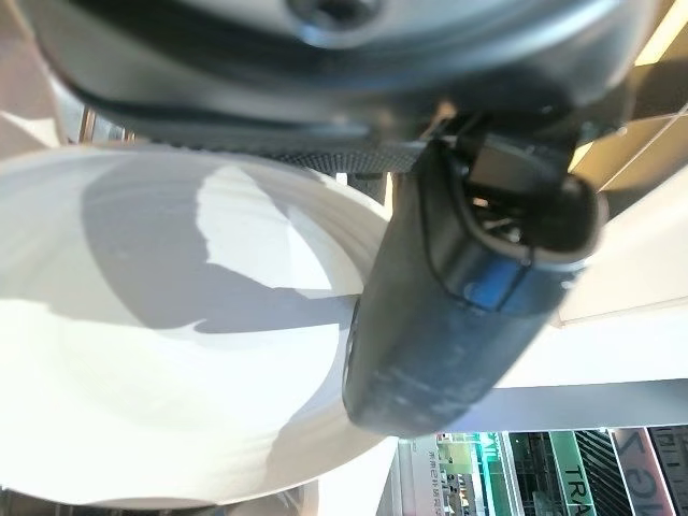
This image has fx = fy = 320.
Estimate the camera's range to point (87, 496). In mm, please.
Somewhere near 116 millimetres.
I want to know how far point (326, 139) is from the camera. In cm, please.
Approximately 6.0 centimetres.
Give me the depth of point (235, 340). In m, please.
About 0.126 metres from the camera.
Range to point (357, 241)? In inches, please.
4.0 inches, roughly.
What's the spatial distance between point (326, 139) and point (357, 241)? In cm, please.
Estimated: 4.5 centimetres.
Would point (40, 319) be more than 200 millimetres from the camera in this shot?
no
